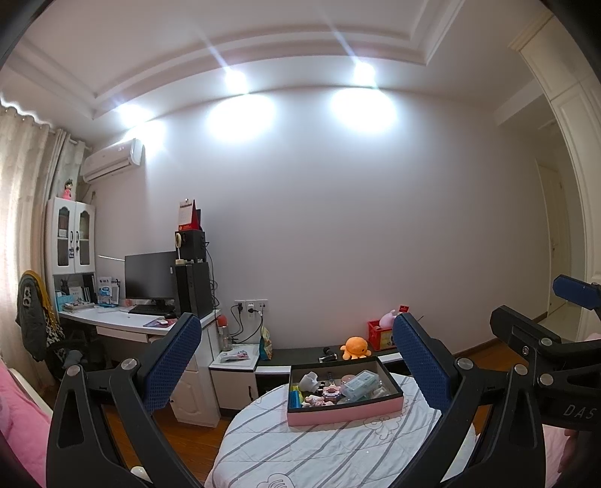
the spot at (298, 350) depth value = 155 cm.
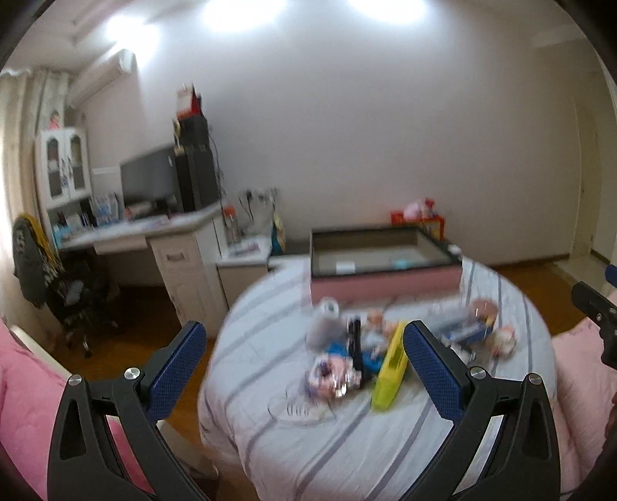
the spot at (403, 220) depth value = 136 cm.
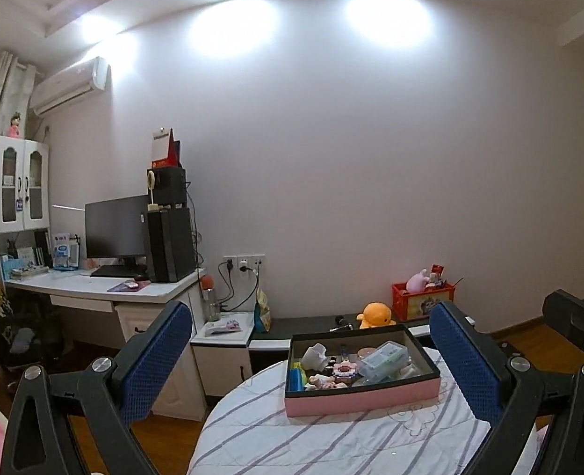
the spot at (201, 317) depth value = 149 cm.
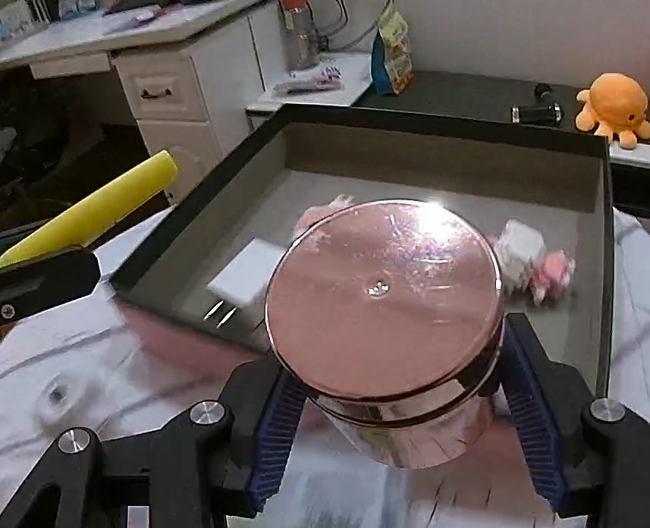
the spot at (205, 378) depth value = 27 cm.
